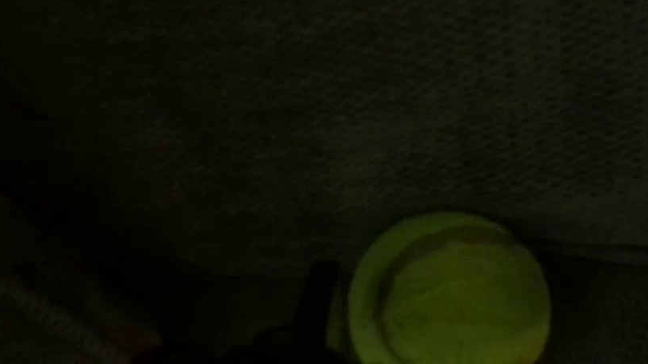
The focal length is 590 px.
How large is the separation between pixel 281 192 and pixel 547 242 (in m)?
0.09

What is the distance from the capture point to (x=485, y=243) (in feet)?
0.55

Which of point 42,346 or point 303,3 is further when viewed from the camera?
point 42,346

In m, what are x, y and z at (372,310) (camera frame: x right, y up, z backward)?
(0.014, -0.037, -0.168)

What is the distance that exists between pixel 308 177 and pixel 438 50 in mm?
58

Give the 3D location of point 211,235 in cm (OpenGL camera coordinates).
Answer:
(-3.9, -1.9, -21.3)

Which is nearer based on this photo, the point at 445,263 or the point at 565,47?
the point at 565,47

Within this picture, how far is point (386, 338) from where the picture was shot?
16.4 cm

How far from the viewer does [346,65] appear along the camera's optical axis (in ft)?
0.52

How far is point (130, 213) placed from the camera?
21.2 centimetres

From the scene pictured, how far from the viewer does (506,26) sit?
14.2 centimetres

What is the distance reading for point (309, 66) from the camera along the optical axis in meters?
0.16

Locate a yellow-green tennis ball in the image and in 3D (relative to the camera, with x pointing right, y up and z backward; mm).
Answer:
(451, 312), at (36, -37, -161)

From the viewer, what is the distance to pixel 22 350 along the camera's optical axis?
172 mm

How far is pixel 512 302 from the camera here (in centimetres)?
16.0

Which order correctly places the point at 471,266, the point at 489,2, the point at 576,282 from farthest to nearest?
the point at 576,282
the point at 471,266
the point at 489,2

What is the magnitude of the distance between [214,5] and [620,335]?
158 mm
